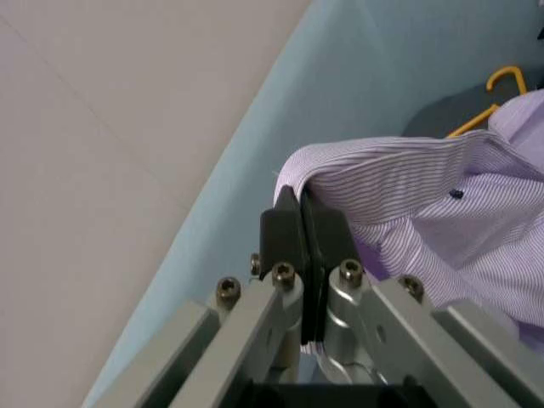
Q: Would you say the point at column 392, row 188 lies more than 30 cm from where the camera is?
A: Nope
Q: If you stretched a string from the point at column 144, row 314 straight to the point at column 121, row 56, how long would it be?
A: 41.5 cm
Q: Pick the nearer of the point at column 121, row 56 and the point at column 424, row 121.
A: The point at column 121, row 56
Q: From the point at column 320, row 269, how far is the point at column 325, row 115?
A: 62.5 cm
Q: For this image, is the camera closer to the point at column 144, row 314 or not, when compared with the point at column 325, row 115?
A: Yep
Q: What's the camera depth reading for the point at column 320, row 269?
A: 9.9 cm
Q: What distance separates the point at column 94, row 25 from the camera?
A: 56.3 cm
